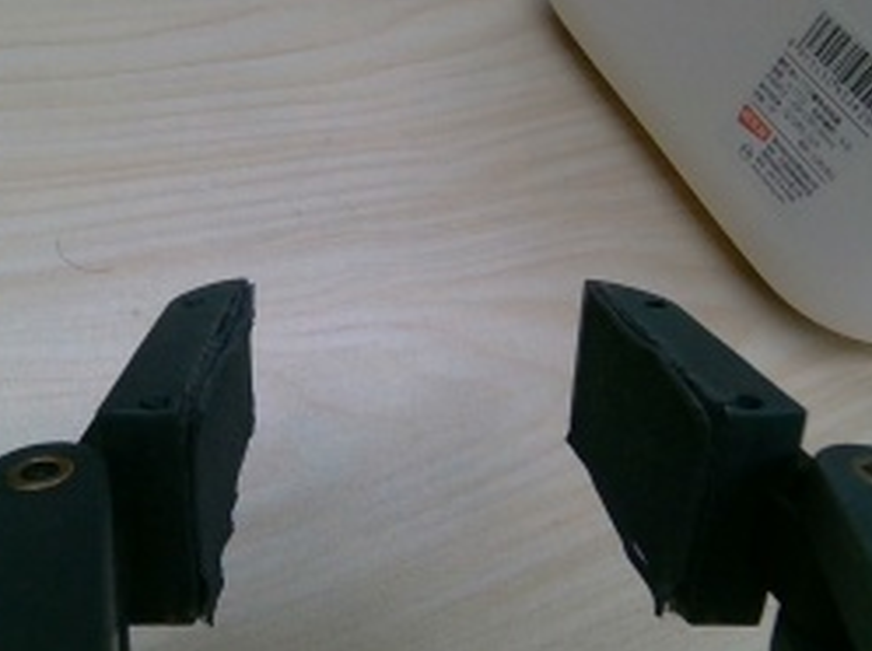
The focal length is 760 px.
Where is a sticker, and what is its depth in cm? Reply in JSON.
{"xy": [824, 96], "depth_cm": 15.3}
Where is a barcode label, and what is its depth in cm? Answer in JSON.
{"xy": [824, 43], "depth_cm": 15.1}
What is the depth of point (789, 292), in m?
0.178
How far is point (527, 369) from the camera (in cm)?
16.9
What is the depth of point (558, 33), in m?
0.245
